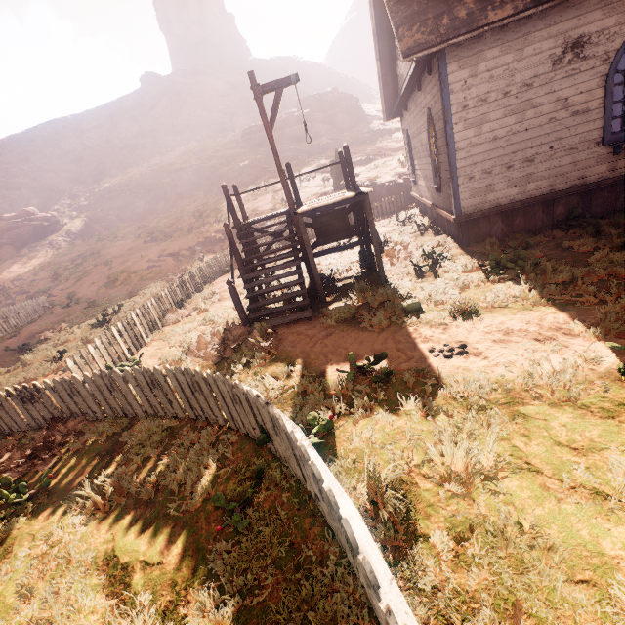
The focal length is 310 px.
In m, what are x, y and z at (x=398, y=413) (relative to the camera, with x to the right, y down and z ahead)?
(1.10, 1.28, 3.97)

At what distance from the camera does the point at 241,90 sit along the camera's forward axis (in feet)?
201

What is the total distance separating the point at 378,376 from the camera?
4.51 m

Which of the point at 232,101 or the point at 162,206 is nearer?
the point at 162,206

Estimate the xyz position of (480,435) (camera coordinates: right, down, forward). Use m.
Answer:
(1.80, 1.31, 3.34)

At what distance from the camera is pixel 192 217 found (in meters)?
31.9

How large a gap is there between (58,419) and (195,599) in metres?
4.74

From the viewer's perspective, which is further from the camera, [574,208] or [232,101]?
[232,101]

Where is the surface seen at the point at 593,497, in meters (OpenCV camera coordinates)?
(2.28, 1.50, 2.54)

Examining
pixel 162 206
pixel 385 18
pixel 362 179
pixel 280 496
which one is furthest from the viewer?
pixel 162 206

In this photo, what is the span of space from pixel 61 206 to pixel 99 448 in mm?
55371

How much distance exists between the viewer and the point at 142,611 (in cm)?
271

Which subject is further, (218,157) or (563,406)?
(218,157)

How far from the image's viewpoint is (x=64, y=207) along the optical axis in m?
45.4

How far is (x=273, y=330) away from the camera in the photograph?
21.7 feet

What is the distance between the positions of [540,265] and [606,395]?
13.7 feet

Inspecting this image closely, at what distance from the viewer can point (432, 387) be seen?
422 cm

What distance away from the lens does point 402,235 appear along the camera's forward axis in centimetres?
1267

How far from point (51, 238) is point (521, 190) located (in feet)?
158

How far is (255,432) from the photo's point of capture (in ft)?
13.5

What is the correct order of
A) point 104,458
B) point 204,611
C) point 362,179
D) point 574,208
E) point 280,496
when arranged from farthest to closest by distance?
point 362,179 > point 574,208 > point 104,458 > point 280,496 > point 204,611

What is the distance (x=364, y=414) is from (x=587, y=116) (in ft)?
29.9

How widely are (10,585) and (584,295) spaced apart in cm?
845
